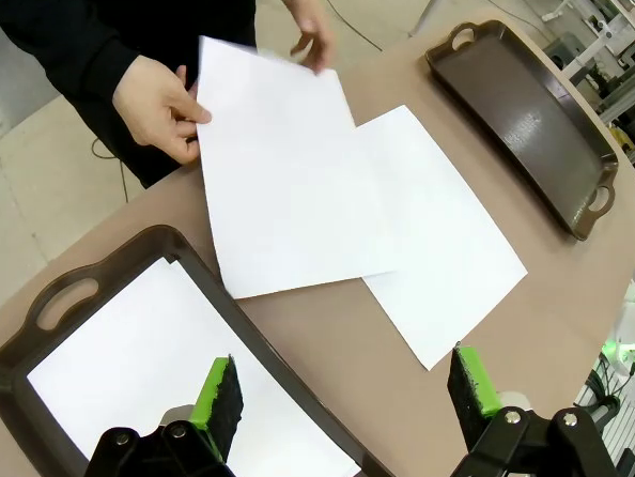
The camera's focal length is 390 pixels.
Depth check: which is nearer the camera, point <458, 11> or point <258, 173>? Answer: point <258, 173>
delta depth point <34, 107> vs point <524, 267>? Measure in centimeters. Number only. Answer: 79.5
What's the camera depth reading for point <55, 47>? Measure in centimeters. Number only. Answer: 29.3
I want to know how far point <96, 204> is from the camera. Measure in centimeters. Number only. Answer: 124.2
